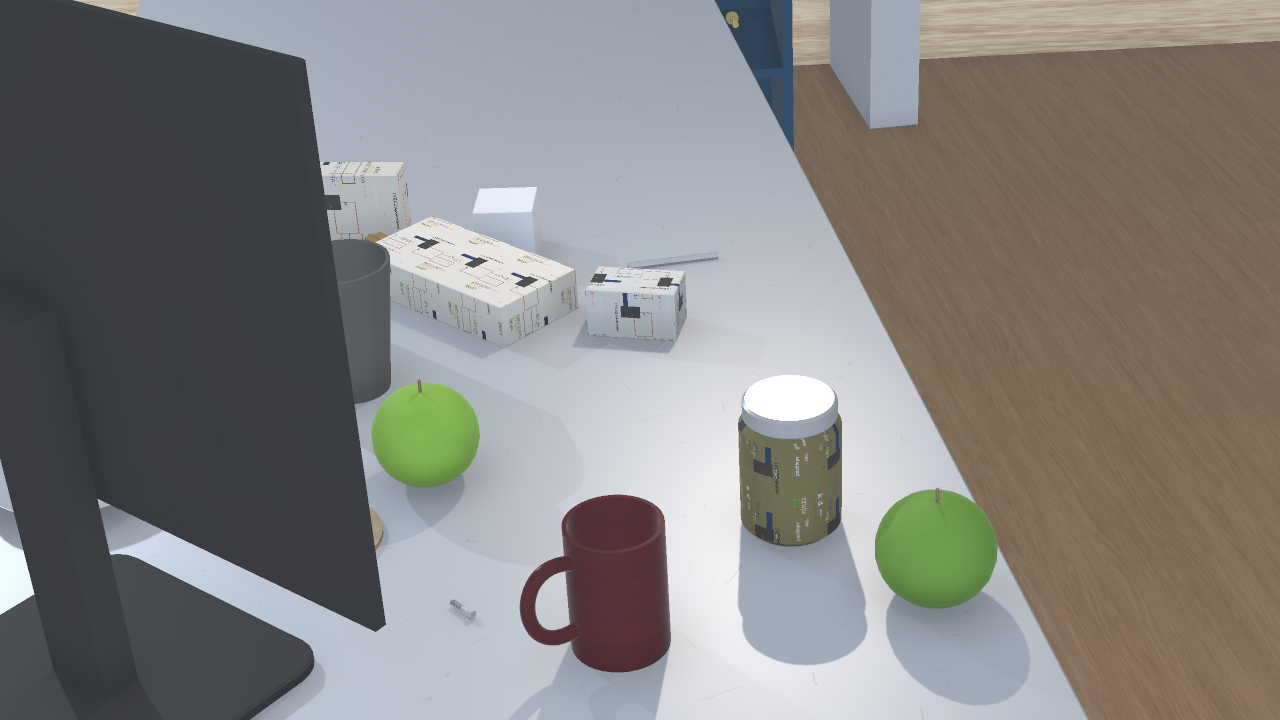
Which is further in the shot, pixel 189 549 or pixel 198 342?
pixel 189 549

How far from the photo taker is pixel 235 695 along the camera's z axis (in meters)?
1.202

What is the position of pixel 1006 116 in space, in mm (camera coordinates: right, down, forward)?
(730, -485, 3780)

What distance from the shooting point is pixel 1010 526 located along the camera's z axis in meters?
2.537

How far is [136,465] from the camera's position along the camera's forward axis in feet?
3.643

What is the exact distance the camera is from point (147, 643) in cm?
125.4

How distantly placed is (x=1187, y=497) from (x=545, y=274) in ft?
4.190

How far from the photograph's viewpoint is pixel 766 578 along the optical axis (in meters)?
1.300

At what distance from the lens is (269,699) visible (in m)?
1.203

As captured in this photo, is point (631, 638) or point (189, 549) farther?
point (189, 549)

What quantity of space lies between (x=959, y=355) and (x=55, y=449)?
79.34 inches

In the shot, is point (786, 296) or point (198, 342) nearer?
point (198, 342)

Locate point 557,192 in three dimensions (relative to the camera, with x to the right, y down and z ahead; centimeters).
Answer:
(-8.2, -16.6, 188.3)

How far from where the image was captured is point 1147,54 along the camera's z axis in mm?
4041

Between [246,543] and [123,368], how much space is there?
0.121 meters

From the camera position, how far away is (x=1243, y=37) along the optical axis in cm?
406.8

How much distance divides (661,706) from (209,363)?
1.206 ft
